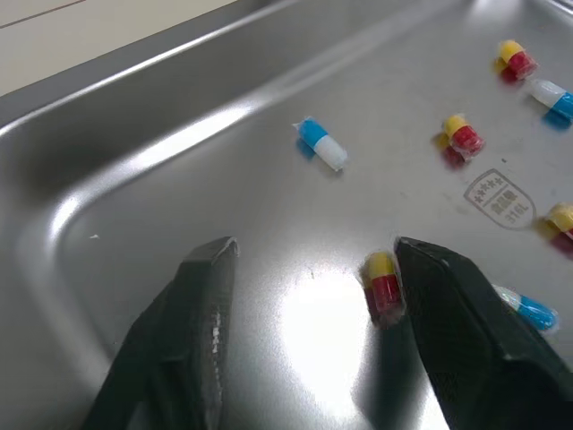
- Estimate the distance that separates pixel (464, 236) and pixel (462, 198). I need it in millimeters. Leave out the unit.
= 15
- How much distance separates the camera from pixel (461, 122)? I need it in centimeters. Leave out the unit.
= 12.9
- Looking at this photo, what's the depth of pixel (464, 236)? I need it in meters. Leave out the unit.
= 0.114
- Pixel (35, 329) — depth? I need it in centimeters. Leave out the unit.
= 8.3
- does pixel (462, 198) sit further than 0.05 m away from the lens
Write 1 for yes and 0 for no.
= 1
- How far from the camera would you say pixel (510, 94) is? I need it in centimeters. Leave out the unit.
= 15.0
